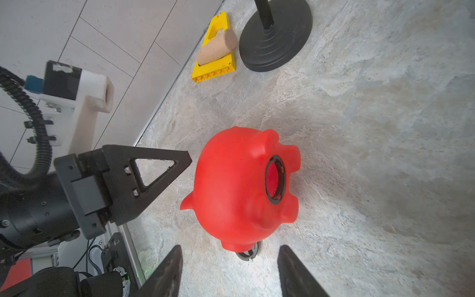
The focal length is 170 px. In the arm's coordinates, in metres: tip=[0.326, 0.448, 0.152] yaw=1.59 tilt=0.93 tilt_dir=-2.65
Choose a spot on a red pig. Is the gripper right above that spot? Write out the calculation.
Red pig: at (239, 187)
Going straight down, the gripper lands at: (286, 235)
Offset right in the picture ≈ -0.008 m
Offset up in the picture ≈ 0.039 m
Picture right, in the arm's axes = (cos(yaw), sin(yaw)) = (cos(1.59), sin(1.59)) = (-0.019, 1.000)
Picture up, in the arm's axes = (-sin(yaw), cos(yaw)) = (-1.000, -0.019)
Move = offset right * picture right + offset up * picture up = -0.008 * (-0.019, 1.000) + 0.039 * (-1.000, -0.019) = (-0.039, -0.009) m
Goal = tip + move = (0.326, 0.448) + (-0.039, -0.009) = (0.287, 0.439) m
Length of the move = sqrt((-0.039)^2 + (-0.009)^2) = 0.040 m
Lined up (within 0.02 m)? 0.040 >= 0.02, so no
